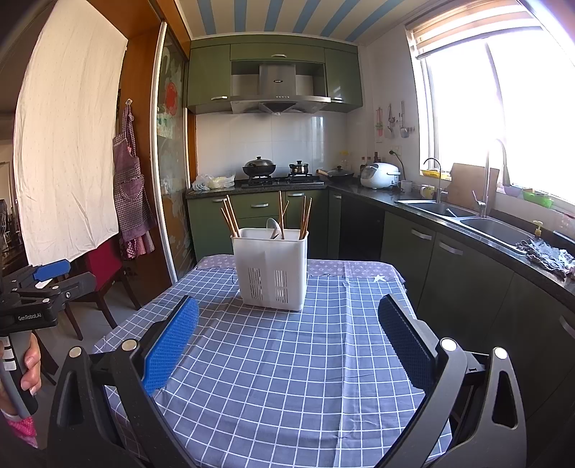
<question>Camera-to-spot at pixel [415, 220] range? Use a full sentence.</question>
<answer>The distance between the lens and the spot at pixel [415, 220] is 0.88 m.</answer>
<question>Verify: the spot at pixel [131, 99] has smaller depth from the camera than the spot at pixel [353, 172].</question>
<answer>Yes</answer>
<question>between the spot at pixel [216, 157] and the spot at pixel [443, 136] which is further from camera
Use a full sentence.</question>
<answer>Out of the spot at pixel [216, 157] and the spot at pixel [443, 136], the one further from the camera is the spot at pixel [216, 157].</answer>
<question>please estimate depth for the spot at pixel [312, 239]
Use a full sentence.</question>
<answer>The distance from the camera to the spot at pixel [312, 239] is 2.12 m.</answer>
